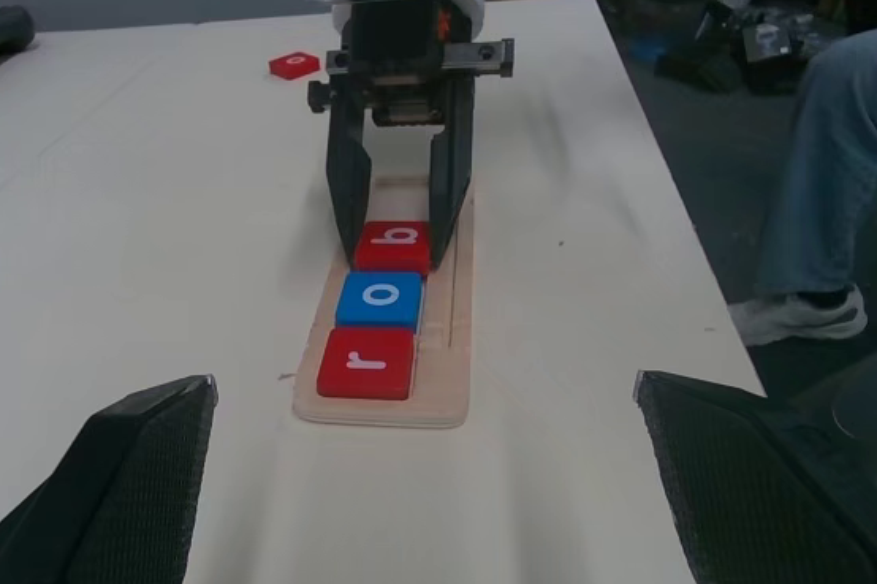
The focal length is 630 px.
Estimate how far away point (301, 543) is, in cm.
17.5
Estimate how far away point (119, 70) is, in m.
0.519
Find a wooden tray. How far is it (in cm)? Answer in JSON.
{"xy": [440, 396], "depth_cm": 20.7}
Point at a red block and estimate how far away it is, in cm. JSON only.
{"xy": [366, 361], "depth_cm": 21.6}
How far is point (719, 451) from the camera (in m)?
0.080
